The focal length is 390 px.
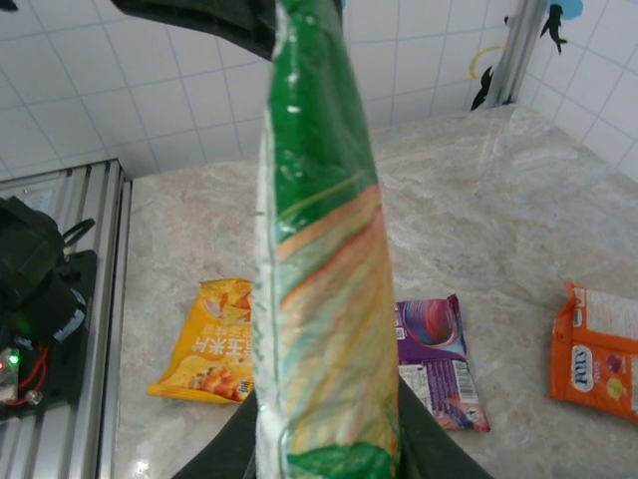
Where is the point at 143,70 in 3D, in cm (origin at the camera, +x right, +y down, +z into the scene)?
(-26.2, -24.7, 56.3)

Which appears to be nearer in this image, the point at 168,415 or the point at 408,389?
the point at 408,389

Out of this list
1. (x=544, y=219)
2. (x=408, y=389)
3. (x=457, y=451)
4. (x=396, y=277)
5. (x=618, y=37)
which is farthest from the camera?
(x=618, y=37)

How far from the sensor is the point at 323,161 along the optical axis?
2.40 inches

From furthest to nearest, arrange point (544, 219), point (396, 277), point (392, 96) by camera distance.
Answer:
point (392, 96) > point (544, 219) > point (396, 277)

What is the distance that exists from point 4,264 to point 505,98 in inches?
32.50

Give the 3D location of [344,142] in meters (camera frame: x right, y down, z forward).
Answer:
(0.003, -0.016, 0.063)

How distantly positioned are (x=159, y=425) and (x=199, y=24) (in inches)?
13.91

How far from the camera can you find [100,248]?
50.0 cm

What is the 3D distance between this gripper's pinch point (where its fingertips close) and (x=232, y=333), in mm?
302

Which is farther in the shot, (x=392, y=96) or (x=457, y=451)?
(x=392, y=96)

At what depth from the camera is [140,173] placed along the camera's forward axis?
2.207 ft

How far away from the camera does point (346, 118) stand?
0.064 meters

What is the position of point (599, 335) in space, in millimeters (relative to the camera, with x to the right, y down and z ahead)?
(261, 90, 364)

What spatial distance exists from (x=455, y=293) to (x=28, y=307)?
412 millimetres

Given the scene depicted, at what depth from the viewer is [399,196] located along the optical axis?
0.551 m

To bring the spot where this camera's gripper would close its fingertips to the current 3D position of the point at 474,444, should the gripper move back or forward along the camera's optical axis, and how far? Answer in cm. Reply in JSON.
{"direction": "forward", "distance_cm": 22.8}

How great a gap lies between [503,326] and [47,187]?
2.192 ft

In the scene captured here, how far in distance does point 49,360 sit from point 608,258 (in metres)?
0.621

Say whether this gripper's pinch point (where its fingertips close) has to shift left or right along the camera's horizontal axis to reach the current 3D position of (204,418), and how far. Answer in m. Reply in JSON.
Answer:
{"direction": "left", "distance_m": 0.108}

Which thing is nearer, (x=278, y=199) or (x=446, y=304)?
(x=278, y=199)

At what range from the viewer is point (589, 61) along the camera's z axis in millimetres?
602

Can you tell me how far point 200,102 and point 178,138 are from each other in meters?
0.074

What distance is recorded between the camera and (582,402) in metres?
0.332

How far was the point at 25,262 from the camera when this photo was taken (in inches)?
12.87

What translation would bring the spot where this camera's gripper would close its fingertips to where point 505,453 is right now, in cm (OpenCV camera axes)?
(14.8, 14.1, 22.2)

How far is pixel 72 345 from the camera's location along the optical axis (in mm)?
394
